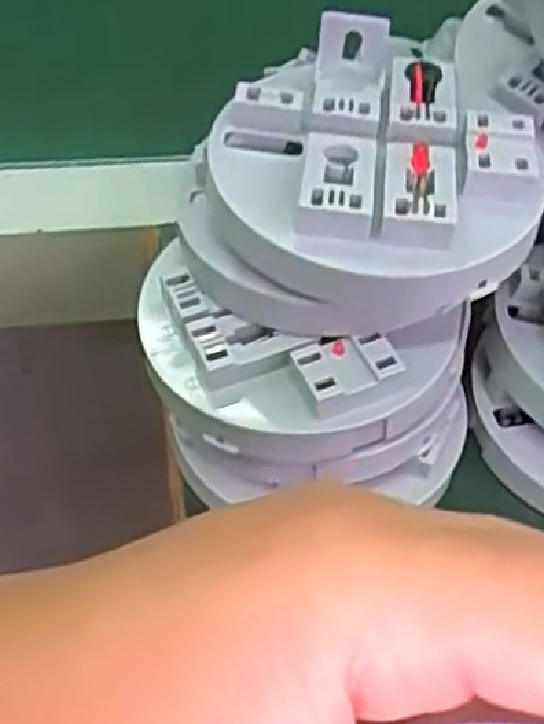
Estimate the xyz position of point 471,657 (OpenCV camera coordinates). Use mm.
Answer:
(24, 36, 106)

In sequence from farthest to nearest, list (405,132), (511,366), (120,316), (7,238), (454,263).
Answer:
(120,316), (7,238), (511,366), (405,132), (454,263)

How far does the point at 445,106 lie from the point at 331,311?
3.06 inches

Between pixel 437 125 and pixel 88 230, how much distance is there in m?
0.166

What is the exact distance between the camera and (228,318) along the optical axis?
11.19 inches

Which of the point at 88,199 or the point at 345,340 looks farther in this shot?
the point at 88,199

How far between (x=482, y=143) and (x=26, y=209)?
0.646 ft

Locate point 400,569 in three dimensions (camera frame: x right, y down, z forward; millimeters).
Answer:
(16, 26, 113)

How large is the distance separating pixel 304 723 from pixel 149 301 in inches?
8.09

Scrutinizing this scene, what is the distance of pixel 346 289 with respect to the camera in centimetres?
26.1

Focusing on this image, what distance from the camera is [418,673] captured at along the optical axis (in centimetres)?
10.8

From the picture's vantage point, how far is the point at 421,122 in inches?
11.21

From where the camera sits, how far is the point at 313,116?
0.284 metres

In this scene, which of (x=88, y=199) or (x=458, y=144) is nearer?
(x=458, y=144)

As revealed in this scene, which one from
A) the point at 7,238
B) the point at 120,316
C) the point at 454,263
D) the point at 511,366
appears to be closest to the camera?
the point at 454,263

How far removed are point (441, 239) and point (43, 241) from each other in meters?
0.194

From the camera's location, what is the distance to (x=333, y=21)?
0.309 m

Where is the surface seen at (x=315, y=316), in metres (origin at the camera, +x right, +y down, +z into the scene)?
(0.013, -0.013, 0.272)

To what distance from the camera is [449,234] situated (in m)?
0.254

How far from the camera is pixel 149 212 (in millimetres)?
387

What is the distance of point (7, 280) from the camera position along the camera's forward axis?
1.315 ft

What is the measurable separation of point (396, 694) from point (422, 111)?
0.214 meters

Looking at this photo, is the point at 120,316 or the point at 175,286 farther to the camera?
the point at 120,316
